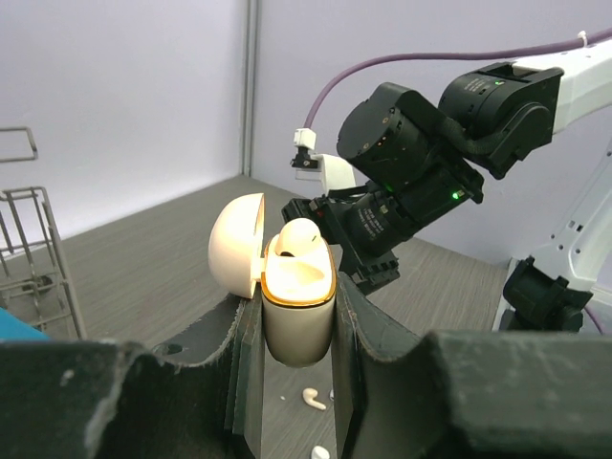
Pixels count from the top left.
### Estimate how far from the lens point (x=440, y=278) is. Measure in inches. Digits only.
27.5

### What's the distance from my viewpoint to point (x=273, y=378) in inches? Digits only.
18.1

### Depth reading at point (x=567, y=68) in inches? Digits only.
11.1

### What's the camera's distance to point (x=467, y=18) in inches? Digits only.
26.3

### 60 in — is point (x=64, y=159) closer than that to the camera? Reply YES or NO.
YES.

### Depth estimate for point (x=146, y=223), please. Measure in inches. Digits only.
29.9

